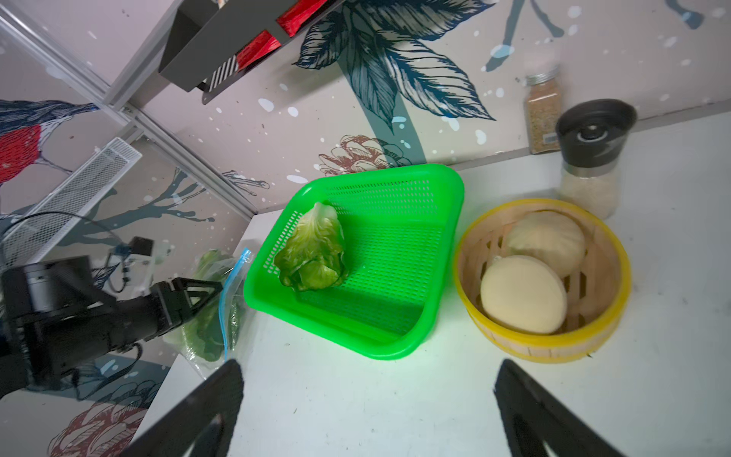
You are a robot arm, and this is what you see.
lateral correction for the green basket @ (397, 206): right
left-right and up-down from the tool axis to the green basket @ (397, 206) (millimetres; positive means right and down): 53, 94
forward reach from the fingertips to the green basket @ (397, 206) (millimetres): 374
